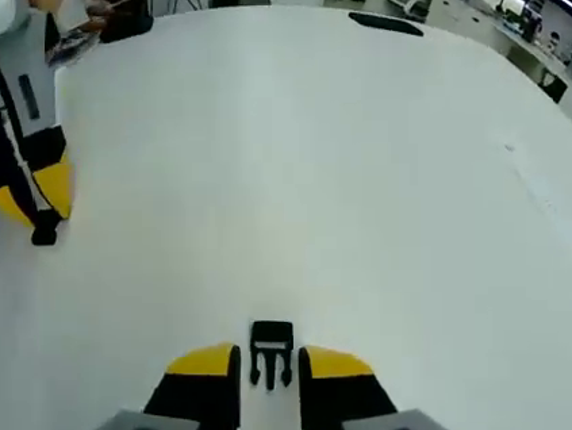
How far would I have to move to get from the spot at pixel column 291, row 326 to the spot at pixel column 64, row 409 in a straight line (inches)?
5.2 inches.
Which sits in front relative to the camera, the spot at pixel column 304, row 285 or the spot at pixel column 267, row 168?
The spot at pixel column 304, row 285.
How much more distant than the spot at pixel column 313, row 359 is the spot at pixel column 291, row 326 (inches)?
1.5 inches.
The spot at pixel column 64, row 409 is how far from the camera (inches)?
3.4 inches.
